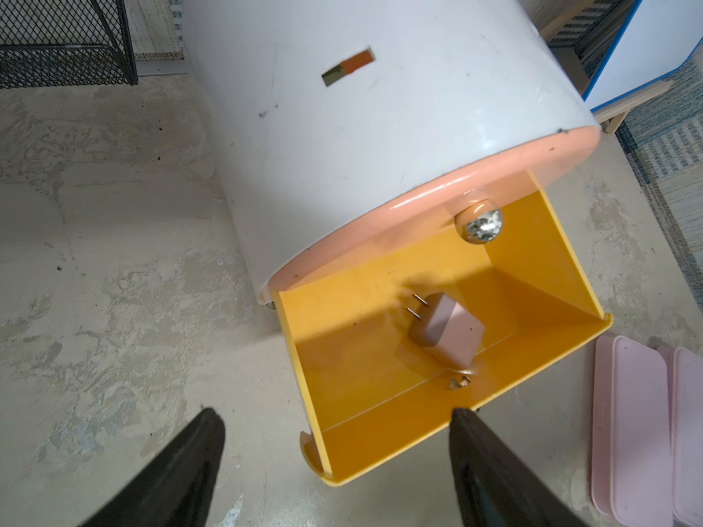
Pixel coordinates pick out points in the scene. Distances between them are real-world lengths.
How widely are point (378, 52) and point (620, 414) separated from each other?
19.16 inches

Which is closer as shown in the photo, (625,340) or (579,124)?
(579,124)

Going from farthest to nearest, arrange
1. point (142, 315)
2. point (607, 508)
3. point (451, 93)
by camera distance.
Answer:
point (607, 508) > point (142, 315) > point (451, 93)

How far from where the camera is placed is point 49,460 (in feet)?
0.788

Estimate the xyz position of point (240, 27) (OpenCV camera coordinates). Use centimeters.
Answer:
(-5.4, -10.7, 13.8)

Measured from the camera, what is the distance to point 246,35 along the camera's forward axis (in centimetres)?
13.6

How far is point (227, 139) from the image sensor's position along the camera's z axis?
15.4 cm

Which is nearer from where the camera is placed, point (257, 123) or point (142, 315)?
point (257, 123)

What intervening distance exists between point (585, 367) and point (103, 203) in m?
0.619

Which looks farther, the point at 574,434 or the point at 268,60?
the point at 574,434

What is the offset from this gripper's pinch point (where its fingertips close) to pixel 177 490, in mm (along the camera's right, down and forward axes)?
(-37, 2, -27)

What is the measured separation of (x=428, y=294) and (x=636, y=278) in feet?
1.420

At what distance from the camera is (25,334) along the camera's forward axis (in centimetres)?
25.2

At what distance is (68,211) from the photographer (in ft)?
0.927

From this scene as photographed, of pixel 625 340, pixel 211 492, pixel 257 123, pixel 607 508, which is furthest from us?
pixel 625 340

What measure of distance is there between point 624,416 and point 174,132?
63.1cm

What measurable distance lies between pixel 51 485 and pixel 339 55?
37.1 cm

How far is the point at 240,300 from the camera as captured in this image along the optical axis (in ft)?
1.018

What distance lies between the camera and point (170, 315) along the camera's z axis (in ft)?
0.947

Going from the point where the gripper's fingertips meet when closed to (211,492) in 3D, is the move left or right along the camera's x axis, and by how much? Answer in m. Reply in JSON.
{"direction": "left", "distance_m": 0.037}

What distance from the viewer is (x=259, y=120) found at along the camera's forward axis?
0.137m

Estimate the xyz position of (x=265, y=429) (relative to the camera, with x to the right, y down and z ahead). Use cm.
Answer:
(-8.6, 15.3, 29.1)

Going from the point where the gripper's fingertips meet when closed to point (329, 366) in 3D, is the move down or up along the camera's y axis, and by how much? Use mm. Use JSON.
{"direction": "down", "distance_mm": 26}

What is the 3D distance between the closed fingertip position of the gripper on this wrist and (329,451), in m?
0.103

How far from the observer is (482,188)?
0.409 feet

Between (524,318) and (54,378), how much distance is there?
0.427 metres

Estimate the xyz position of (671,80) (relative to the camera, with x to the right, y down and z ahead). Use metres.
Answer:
(0.499, -0.268, 0.474)
